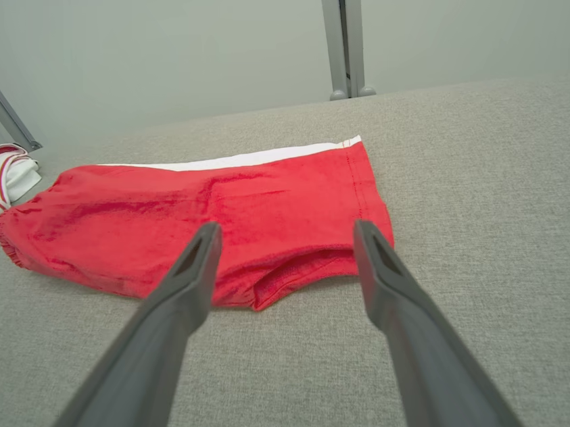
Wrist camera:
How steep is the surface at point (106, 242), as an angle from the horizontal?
~16°.
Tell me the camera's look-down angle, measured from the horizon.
~42°.
